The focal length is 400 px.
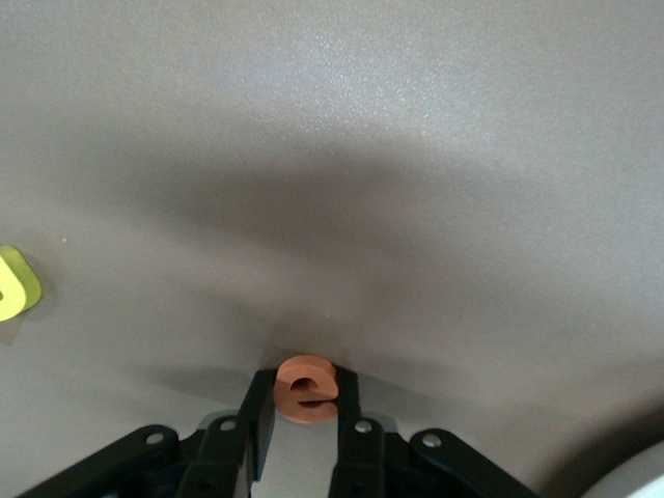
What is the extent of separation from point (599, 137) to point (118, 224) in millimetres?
168

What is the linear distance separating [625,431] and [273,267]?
0.500ft

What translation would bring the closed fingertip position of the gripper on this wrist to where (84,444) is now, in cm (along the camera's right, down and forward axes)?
(-9.6, 2.3, 0.5)

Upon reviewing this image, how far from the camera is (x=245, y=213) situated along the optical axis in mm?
141

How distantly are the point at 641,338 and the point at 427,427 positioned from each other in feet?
0.28

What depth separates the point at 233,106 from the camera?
13.2 cm

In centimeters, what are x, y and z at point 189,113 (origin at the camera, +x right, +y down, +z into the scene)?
(-4.9, -4.6, 13.3)

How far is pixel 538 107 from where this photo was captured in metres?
0.13

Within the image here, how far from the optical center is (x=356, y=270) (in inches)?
5.73

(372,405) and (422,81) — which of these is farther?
(372,405)

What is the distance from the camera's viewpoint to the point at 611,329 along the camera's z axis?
5.82 inches

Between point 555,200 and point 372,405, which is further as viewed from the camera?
point 372,405

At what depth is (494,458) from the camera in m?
0.16

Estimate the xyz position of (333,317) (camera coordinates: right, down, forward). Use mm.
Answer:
(0, 25, 151)

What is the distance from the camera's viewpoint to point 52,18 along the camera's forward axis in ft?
0.42

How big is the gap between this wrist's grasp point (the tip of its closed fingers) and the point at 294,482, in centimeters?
4.1

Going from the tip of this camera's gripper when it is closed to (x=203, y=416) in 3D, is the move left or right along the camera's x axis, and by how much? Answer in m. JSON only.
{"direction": "left", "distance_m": 0.043}

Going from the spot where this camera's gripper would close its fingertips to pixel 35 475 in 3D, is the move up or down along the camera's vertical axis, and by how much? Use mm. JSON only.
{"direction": "down", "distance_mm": 39}

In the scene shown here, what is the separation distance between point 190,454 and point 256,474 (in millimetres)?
25

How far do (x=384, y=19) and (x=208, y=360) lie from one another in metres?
0.14

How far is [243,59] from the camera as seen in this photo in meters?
0.13

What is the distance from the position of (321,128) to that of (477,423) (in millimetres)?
129

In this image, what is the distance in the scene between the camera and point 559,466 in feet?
0.53

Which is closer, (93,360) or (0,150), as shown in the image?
(0,150)

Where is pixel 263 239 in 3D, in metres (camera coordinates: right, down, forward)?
(-0.026, -0.004, 0.144)
